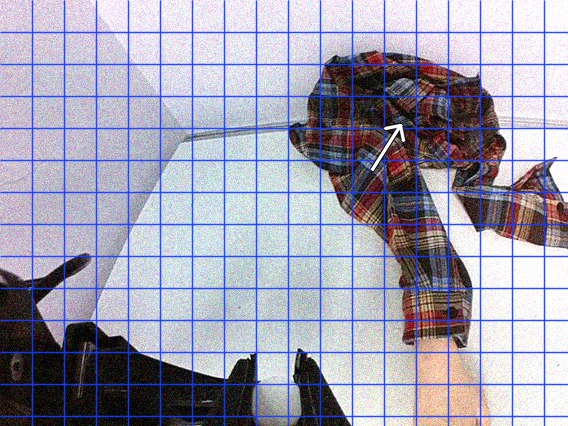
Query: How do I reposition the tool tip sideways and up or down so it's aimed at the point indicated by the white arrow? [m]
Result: right: 0.189, then up: 0.015
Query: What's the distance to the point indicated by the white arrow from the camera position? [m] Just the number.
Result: 0.438
